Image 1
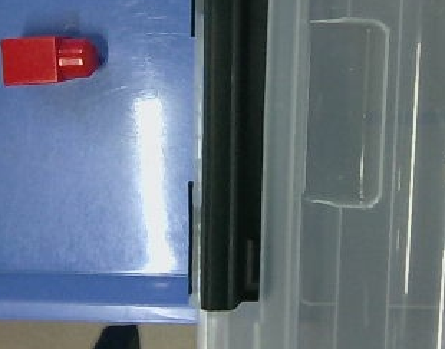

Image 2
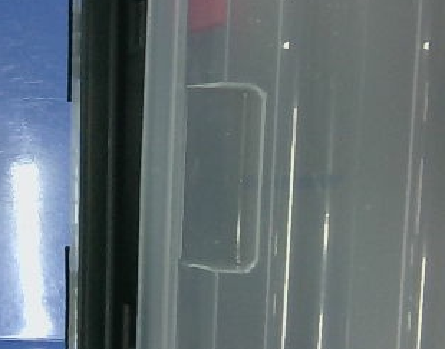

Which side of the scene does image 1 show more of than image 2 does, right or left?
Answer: left
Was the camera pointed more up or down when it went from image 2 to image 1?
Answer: down
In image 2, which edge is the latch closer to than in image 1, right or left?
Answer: left
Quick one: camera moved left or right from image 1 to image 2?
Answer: right
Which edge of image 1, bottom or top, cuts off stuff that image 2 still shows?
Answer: top
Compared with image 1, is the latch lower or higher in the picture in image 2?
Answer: lower
